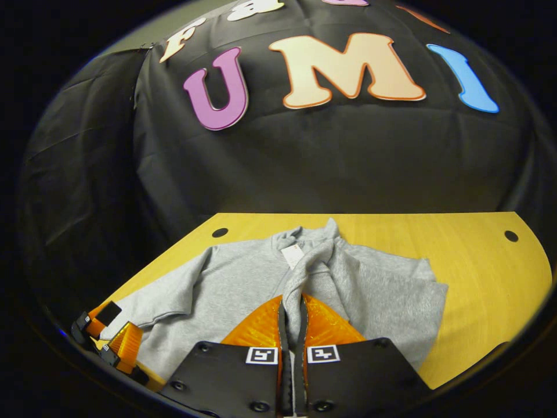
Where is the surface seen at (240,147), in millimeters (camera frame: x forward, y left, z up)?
(546, 121, 219)

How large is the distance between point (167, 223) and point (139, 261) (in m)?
0.289

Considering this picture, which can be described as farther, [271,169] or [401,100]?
[271,169]

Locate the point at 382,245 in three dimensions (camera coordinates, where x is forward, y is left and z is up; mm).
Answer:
(348, -223, -88)

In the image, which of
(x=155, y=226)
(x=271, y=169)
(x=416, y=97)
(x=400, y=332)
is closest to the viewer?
(x=400, y=332)

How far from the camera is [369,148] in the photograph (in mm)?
408

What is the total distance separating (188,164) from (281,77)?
499mm

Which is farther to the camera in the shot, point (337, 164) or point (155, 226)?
point (155, 226)

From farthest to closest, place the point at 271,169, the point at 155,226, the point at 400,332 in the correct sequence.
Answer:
the point at 155,226 → the point at 271,169 → the point at 400,332

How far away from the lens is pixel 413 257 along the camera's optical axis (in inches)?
11.03

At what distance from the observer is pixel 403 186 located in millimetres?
414

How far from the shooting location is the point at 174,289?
0.302 meters

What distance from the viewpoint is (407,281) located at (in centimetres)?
20.9

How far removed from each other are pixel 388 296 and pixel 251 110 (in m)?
0.590

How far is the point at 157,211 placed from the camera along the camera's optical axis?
2.749 ft

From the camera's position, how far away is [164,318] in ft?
0.752

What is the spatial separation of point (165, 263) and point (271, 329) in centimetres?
53.9

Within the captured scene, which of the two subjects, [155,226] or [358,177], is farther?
[155,226]

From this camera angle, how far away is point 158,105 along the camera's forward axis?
0.583 metres

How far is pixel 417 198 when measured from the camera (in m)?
0.410

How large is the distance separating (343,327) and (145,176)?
3.400 feet

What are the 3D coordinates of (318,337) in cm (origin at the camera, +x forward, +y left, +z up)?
(7.3, -1.9, -7.5)

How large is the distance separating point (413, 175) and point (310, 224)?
334mm
